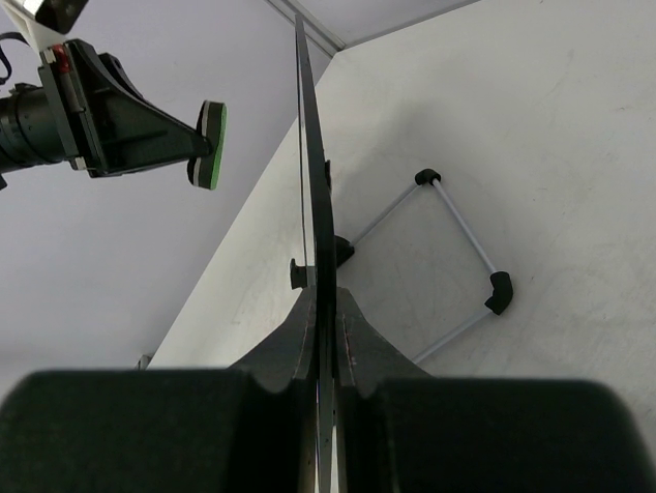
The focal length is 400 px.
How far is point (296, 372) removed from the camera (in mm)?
74

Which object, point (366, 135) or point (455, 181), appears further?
point (366, 135)

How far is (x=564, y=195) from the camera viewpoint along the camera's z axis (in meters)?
0.241

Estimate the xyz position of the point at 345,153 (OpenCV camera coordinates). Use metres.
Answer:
(0.021, -0.116, 0.509)

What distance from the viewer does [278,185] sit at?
64.6 centimetres

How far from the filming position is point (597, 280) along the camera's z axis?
0.203 meters

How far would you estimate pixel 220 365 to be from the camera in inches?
19.91

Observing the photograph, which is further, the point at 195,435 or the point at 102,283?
the point at 102,283

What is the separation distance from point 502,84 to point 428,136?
2.95 inches

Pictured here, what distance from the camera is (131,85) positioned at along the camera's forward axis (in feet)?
1.163

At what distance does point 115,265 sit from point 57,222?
0.386 ft

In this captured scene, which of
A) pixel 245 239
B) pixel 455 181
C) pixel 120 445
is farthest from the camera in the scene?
pixel 245 239

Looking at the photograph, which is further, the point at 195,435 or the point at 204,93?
the point at 204,93

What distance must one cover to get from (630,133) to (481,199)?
9.4 cm

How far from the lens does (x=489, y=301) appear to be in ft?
0.792

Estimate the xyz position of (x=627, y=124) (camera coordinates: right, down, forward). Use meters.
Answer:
(0.173, -0.070, 0.230)

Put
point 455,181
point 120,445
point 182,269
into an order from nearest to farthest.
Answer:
point 120,445 → point 455,181 → point 182,269

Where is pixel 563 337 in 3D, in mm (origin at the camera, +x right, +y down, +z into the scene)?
(120, 46, 203)

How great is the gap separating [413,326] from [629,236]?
0.139 metres

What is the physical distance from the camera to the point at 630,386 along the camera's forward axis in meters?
0.171

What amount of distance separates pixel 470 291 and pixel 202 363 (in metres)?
0.421

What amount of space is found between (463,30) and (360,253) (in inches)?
10.35

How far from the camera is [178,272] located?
0.789 metres
